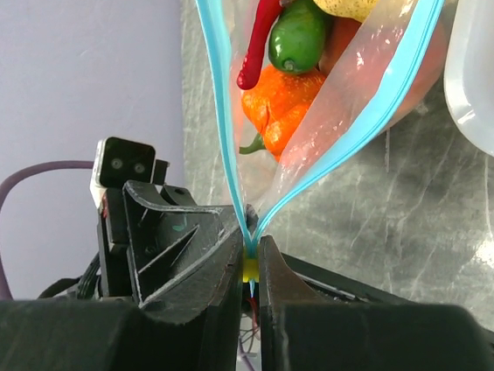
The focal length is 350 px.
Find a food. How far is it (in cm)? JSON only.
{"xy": [298, 35], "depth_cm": 17.6}
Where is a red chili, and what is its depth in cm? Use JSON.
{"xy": [260, 31], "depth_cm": 17.7}
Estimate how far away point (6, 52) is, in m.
0.567
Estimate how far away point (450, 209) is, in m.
0.251
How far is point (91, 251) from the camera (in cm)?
65.7
